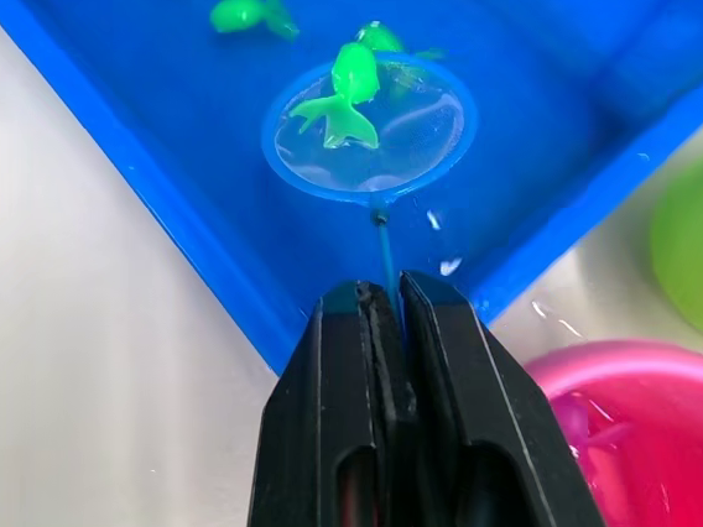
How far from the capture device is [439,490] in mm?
61

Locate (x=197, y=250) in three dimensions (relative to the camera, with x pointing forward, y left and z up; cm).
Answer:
(13.3, 4.2, 0.4)

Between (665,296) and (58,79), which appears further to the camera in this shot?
(665,296)

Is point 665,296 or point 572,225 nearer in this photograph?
point 572,225

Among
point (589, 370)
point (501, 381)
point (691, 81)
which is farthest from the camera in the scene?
point (691, 81)

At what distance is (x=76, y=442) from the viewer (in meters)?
0.196

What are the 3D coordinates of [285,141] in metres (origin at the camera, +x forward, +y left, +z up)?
(0.170, 0.023, 0.043)

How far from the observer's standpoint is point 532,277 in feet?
0.446

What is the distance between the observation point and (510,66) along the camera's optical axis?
0.224 metres

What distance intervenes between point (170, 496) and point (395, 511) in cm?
16.0

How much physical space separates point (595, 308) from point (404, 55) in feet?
0.436

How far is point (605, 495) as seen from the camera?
0.574 ft

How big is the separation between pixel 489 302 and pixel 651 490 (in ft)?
0.345

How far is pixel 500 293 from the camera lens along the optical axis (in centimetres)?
13.4

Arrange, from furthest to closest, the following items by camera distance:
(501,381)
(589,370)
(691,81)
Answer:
1. (691,81)
2. (589,370)
3. (501,381)

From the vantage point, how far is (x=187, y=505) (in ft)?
0.620

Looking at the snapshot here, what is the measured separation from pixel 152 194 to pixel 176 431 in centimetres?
10.6

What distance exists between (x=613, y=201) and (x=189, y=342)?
0.168m

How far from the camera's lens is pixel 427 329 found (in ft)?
0.229

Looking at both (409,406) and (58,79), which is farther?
(58,79)

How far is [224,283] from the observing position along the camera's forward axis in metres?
0.130

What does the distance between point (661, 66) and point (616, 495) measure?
16.6 cm

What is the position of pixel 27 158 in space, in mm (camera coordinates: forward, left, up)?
(233, 157, 51)
